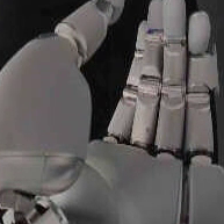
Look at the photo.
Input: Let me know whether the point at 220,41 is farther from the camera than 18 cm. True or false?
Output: true
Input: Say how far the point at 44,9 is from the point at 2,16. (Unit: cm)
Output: 42 cm
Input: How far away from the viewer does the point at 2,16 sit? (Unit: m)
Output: About 0.88 m.
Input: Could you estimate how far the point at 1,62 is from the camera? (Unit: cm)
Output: Around 83 cm.
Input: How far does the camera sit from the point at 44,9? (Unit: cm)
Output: 77 cm from the camera.
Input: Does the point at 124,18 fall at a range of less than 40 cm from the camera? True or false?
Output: false
